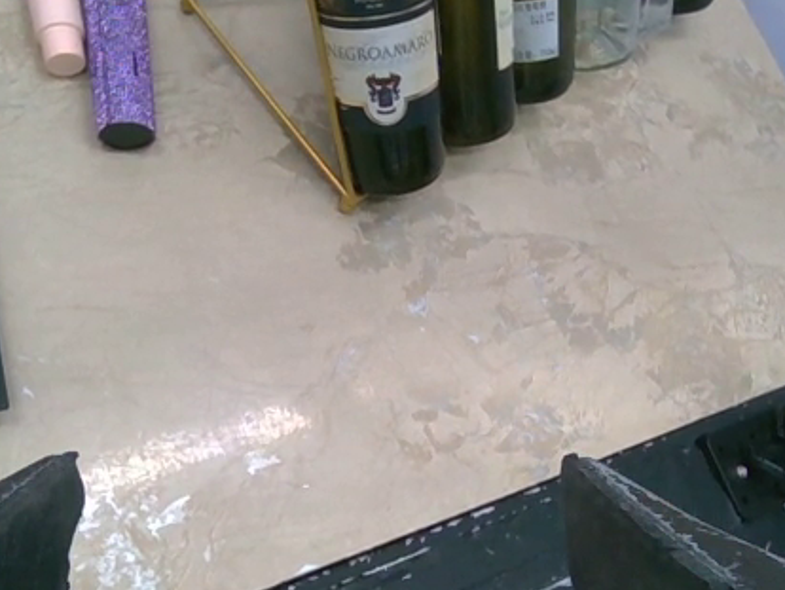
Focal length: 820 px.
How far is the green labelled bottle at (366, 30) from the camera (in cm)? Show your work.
Actual span ≈ 6.8 cm
Endpoints: (324, 34), (435, 25)
Apparent span = √((435 − 324)² + (34 − 25)²) = 111 px
Depth = focal length × actual span ÷ apparent span = 820 × 6.8 ÷ 111 = 50.2 cm
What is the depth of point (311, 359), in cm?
52.1
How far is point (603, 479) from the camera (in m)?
0.127
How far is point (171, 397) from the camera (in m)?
0.475
